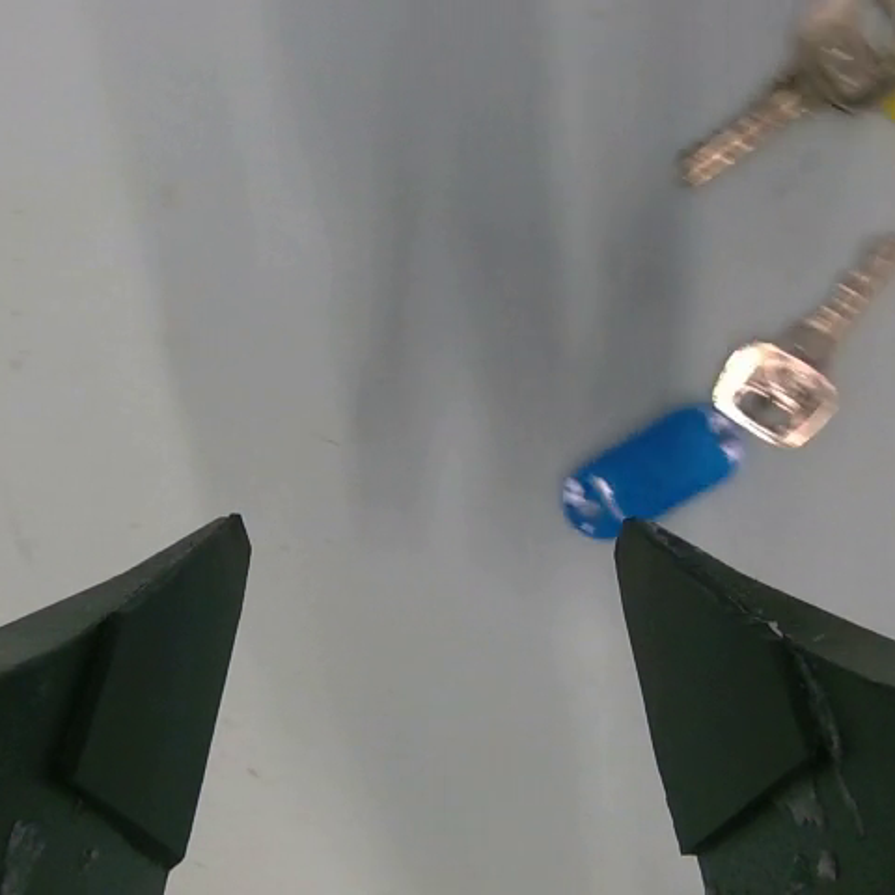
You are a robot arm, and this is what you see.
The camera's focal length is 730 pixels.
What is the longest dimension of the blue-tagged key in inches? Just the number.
1.9
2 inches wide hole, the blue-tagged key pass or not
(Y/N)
Y
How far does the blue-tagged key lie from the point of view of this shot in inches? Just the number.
7.3
